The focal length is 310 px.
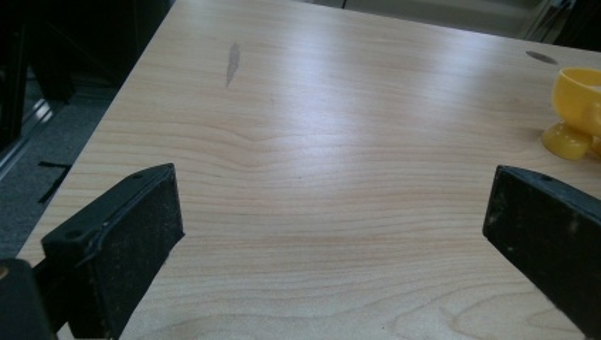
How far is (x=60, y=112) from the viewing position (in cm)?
105.3

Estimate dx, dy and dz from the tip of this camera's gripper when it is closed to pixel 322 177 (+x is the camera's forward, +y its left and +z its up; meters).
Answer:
(0.089, -0.005, 0.001)

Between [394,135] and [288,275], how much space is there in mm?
156

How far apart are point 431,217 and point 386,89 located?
16.3 cm

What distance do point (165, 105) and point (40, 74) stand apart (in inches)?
42.93

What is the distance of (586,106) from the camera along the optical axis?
0.780 ft

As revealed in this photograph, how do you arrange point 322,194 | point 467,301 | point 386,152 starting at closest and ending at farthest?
point 467,301
point 322,194
point 386,152

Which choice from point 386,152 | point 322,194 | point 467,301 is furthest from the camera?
point 386,152

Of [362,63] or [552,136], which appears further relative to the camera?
[362,63]

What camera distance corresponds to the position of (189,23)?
35.1cm

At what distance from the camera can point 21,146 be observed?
0.915 m

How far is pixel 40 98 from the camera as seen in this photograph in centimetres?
105.8

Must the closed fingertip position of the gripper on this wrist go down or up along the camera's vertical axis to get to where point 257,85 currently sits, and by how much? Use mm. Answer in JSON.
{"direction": "up", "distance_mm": 82}

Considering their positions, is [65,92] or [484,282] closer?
[484,282]

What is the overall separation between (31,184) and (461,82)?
1035 mm

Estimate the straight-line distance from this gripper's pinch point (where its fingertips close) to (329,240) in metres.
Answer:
0.063

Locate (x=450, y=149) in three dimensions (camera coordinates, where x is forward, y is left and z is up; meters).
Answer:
(0.251, -0.124, 0.016)

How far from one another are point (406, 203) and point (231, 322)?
0.415ft

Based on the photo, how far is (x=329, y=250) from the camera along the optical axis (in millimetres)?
162

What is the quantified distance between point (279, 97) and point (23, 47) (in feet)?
3.021

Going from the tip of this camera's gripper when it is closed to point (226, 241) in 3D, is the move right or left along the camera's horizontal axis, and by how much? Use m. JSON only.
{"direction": "left", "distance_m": 0.048}

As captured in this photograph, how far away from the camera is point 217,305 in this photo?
0.434 ft

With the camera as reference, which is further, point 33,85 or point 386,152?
point 33,85

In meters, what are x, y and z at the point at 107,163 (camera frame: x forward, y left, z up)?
(0.179, 0.113, 0.003)

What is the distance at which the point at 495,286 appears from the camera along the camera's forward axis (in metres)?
0.163

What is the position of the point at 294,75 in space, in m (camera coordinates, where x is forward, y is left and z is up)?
(0.300, 0.005, 0.092)

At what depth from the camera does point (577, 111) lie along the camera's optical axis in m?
0.243
